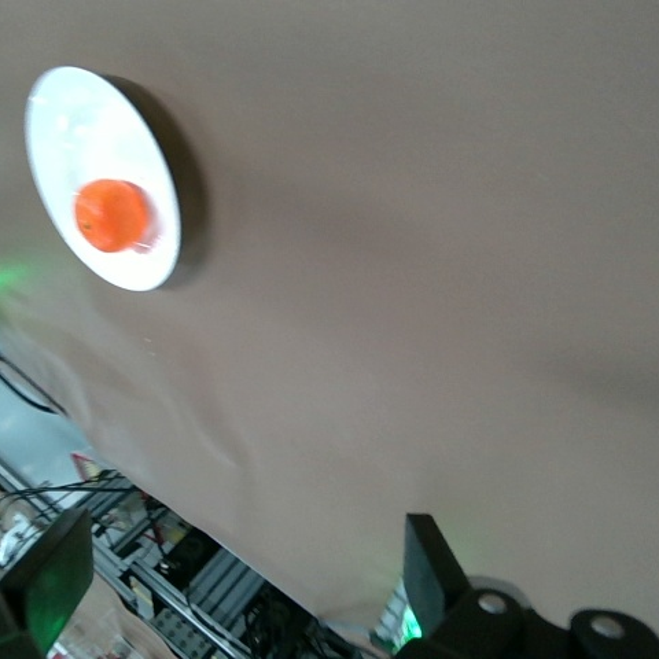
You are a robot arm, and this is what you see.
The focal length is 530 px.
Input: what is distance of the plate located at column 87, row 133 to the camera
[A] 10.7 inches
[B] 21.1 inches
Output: [B]
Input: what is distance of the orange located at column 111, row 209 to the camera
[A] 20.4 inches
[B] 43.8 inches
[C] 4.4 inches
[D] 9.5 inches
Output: [A]
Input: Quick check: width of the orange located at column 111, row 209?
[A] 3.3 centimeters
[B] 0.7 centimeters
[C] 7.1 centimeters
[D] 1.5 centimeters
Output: [C]
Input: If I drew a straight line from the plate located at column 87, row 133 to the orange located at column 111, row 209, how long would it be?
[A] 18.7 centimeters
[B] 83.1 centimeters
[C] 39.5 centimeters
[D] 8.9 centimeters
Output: [D]
